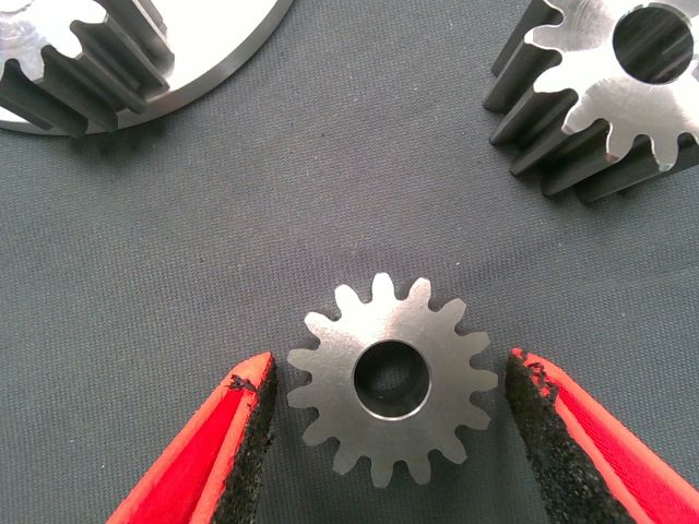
dist pixel column 617, row 300 to the smaller gear seen at column 390, row 378 ... 6.2 centimeters
camera distance the smaller gear seen at column 390, row 378 minus pixel column 382, row 439 ... 2.3 centimeters
range to pixel column 35, row 307 ... 10.7 centimeters
which farther pixel column 555, row 97 vs pixel column 617, row 300 ... pixel column 617, row 300
pixel column 197, row 476 distance to camera ... 6.3 centimeters
pixel column 230, row 129 depth estimate ... 11.0 centimeters
depth reading for pixel column 89, row 440 ... 10.4 centimeters
